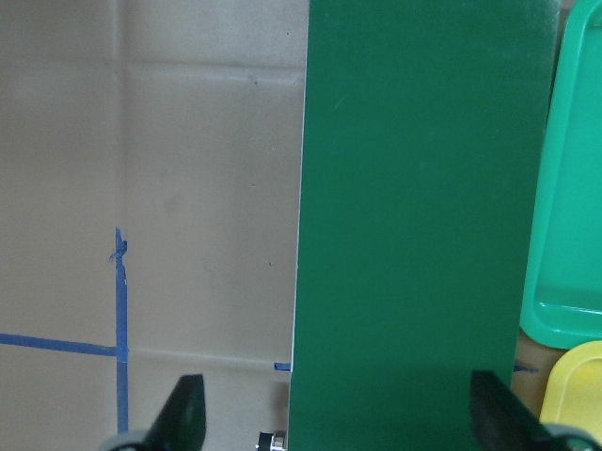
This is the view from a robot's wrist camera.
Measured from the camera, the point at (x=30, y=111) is 0.36 meters away.
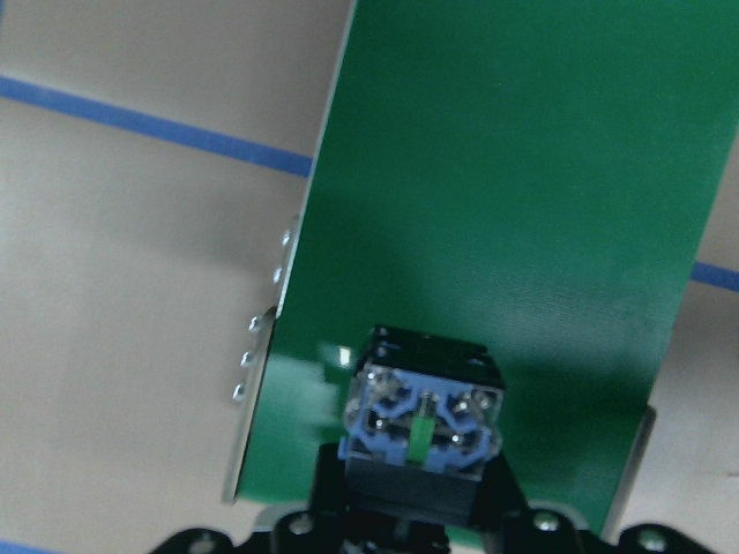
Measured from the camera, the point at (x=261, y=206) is 0.27 meters away.
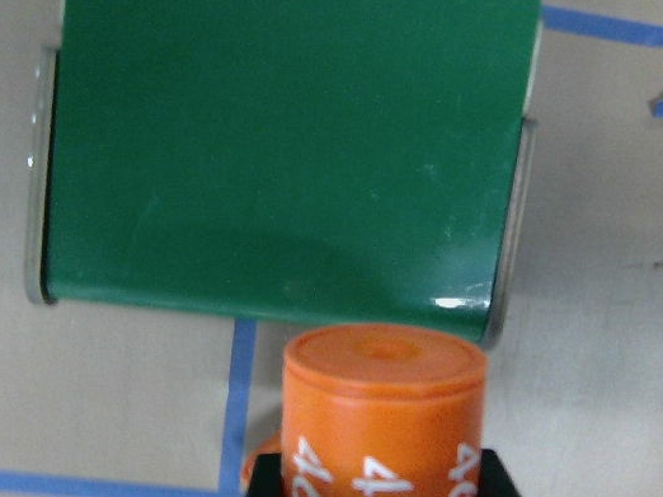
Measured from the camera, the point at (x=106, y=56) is 0.18 meters away.
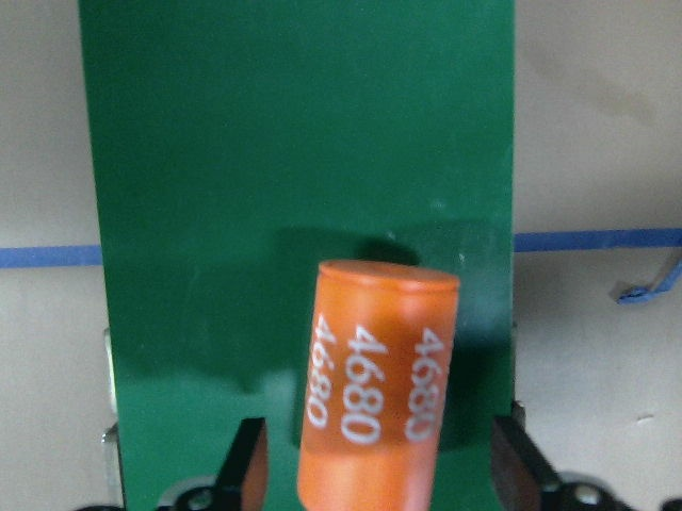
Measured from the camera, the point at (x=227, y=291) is 0.18 meters away.
